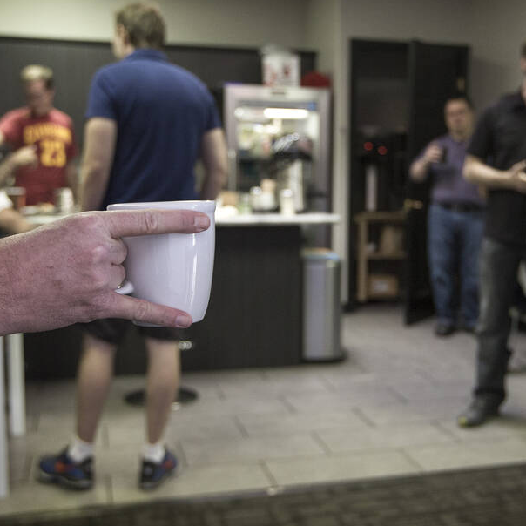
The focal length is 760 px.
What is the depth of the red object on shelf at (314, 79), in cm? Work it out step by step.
Edge pixels: (300, 79), (331, 81)
True span: about 26.2 cm
Span in pixels = sqrt((331 - 300)^2 + (81 - 79)^2) = 31 px
Distance from the camera = focal length * true span / span in pixels = 760 * 26.2 / 31 = 642.3 cm
